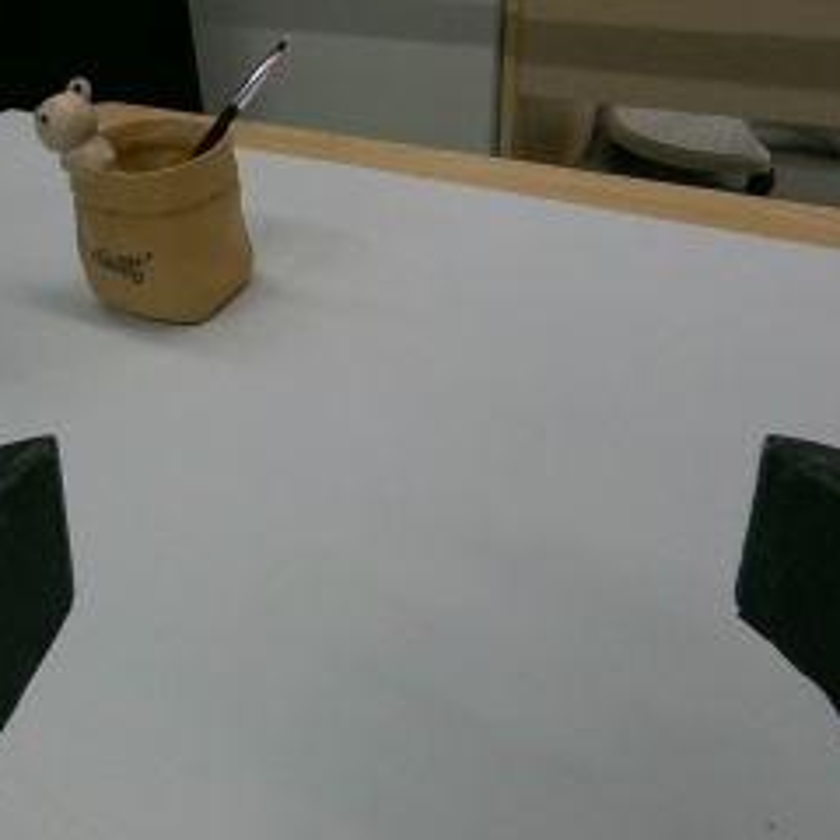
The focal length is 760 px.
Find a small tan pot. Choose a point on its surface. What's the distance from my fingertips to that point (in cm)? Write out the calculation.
Where the fingertips would meet: at (394, 463), depth ≈ 11.2 cm
Small tan pot: at (159, 204), depth ≈ 32.6 cm
Forward = object depth − fingertip depth = 32.6 − 11.2 = 21.4 cm
Right of the fingertips ≈ -8.4 cm
Down from the fingertips ≈ -9.9 cm
Total distance = √(forward² + right² + down²) = √(21.4² + (-8.4)² + (-9.9)²) = 25.0 cm
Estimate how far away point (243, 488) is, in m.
0.279
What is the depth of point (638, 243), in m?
0.394
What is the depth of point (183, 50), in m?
1.534
